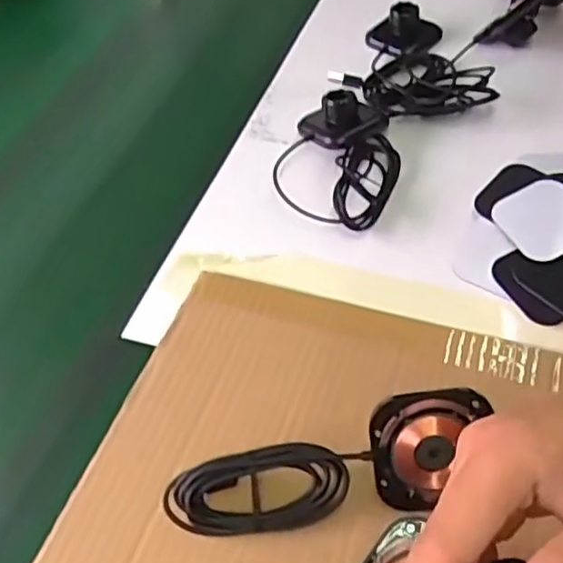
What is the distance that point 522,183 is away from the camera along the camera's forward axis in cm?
43.5

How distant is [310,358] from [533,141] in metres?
0.269

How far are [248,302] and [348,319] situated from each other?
64mm

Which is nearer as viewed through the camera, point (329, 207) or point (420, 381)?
point (420, 381)

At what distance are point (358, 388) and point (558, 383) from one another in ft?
0.367

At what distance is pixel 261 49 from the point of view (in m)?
1.120

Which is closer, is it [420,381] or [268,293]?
[420,381]

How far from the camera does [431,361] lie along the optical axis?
1.230 feet

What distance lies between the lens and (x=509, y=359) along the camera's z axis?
37.1 centimetres

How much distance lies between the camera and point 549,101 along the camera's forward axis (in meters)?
0.523

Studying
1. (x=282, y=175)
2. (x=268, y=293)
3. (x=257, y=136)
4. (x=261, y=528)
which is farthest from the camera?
(x=257, y=136)

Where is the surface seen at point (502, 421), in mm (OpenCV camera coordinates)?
(74, 47, 217)

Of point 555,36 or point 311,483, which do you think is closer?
point 311,483

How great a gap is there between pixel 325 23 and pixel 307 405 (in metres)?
0.628

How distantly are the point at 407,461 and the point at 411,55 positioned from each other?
36.4cm

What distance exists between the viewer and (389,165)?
46.7cm

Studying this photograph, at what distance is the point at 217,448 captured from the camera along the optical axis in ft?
1.160

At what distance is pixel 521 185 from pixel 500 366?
13.7 cm

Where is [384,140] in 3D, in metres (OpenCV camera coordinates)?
(0.077, -0.106, 0.480)

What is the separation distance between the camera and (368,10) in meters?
0.797

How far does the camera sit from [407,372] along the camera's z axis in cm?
36.8

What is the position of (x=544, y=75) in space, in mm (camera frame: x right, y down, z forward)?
(226, -178, 538)

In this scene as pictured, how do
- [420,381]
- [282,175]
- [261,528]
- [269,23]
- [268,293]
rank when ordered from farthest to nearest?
[269,23] → [282,175] → [268,293] → [420,381] → [261,528]
